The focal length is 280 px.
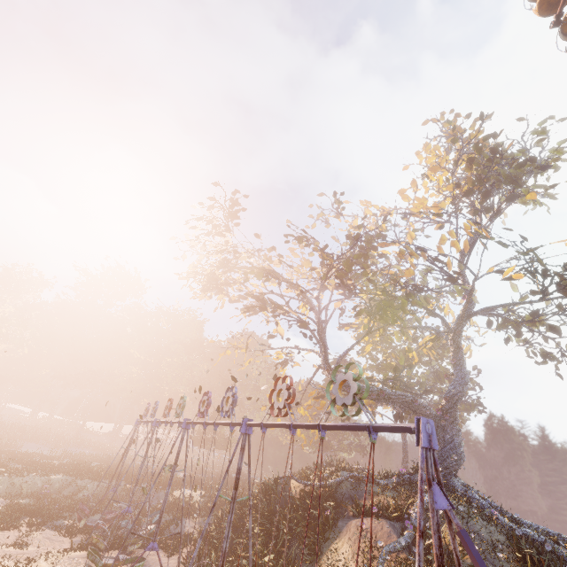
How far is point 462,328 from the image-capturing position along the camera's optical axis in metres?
21.0

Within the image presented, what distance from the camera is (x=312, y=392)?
28844 millimetres

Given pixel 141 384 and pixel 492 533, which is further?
pixel 141 384

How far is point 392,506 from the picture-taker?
48.3 ft

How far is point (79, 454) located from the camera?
124 ft

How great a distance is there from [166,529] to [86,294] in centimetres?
6817

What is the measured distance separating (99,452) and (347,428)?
2546 inches

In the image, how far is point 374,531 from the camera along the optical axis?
1293 cm

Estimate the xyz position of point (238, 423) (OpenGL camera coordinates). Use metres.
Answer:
(-1.47, -4.60, -9.30)

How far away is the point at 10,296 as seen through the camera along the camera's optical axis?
59.7 m

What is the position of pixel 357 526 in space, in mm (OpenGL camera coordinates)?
(3400, -11178, -13031)

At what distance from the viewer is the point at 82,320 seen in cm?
6425

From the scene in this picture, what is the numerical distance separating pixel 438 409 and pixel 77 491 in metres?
29.8

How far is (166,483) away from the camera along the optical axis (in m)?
27.9

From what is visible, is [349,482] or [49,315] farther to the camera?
[49,315]

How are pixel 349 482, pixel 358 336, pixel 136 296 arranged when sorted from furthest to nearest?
pixel 136 296, pixel 358 336, pixel 349 482

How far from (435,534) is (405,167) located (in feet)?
113

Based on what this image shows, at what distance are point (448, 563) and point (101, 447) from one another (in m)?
61.0

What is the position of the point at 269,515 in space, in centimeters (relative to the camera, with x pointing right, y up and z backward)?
(-73, -1230, -1505)

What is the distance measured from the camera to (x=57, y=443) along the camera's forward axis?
156 feet

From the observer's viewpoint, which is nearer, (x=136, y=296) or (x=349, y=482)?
(x=349, y=482)

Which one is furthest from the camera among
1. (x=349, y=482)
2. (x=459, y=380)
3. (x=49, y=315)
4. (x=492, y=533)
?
(x=49, y=315)

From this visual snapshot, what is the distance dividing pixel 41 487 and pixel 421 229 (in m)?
39.5
